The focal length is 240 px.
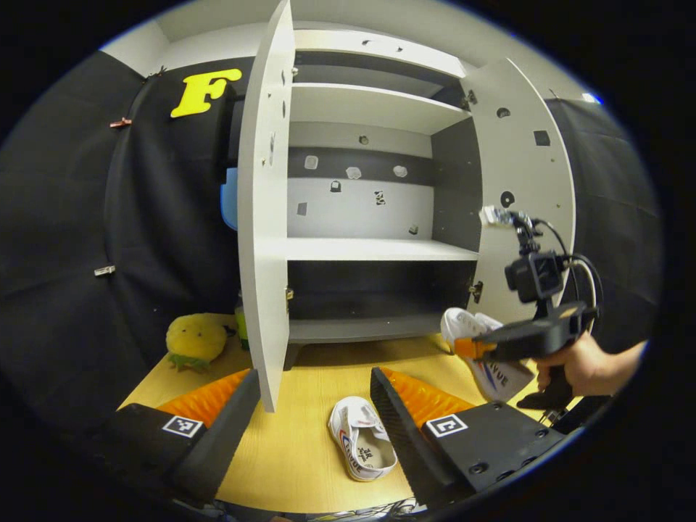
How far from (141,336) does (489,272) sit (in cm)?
121.3

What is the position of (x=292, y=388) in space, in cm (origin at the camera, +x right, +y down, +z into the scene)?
(-11.0, 31.7, 42.2)

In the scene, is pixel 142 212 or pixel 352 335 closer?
pixel 352 335

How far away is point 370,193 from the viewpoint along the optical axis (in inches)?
28.11

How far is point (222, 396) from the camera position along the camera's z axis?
0.10 m

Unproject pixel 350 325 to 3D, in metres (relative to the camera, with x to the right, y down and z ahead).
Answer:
(0.009, 0.167, 0.510)

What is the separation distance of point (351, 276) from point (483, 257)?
403mm

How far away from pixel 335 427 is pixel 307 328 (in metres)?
0.26

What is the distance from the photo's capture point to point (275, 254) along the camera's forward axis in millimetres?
292

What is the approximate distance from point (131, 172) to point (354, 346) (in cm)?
109.5

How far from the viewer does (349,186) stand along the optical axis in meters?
0.70

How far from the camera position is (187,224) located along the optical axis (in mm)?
656

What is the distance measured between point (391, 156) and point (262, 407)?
0.86m

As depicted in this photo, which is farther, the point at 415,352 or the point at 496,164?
the point at 415,352

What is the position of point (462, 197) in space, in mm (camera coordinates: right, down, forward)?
(334, -201, 583)

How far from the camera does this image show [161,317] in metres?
0.67

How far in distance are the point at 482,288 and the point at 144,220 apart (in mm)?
1116

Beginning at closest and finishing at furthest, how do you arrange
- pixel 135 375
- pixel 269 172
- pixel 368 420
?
pixel 269 172
pixel 368 420
pixel 135 375

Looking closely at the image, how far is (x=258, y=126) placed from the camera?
167 millimetres

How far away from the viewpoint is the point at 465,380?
0.44 metres

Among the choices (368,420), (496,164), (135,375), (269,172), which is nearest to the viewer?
(269,172)

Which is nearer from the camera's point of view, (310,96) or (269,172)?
(269,172)

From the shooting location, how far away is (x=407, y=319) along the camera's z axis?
55.0 centimetres
